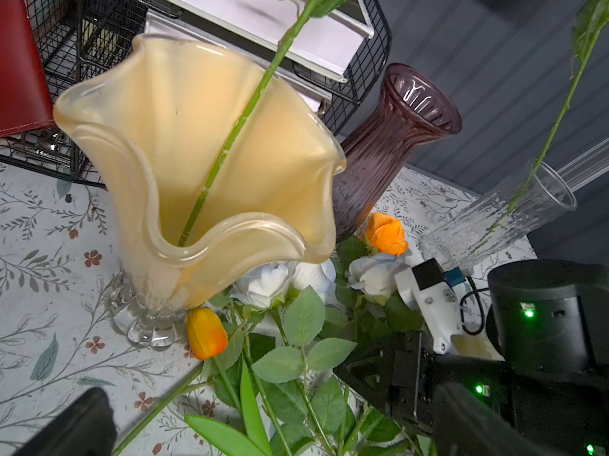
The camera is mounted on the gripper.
Prompt: To crop the creamy-yellow vase located at (148, 118) out of this picture while leaving the dark purple vase located at (414, 118) in, which edge, left or right, should the crop come from?
Response: left

Prompt: Which way would a fan aimed from the orange bud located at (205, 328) at the dark purple vase located at (414, 118) push the air, left or right as seen by the camera?
Response: right

Prompt: Scanning sideways across the image, starting from which edge, left or right, would the orange bud turn up sooner?
Response: left

Prompt: Does `assert z(the dark purple vase located at (414, 118)) <= z(the creamy-yellow vase located at (148, 118))` pass, with z the distance along the camera's optical axis?
Response: no

Prompt: If you set aside whichever of the orange bud and the creamy-yellow vase located at (148, 118) is farther from the camera, is the creamy-yellow vase located at (148, 118) what remains?
Response: yes

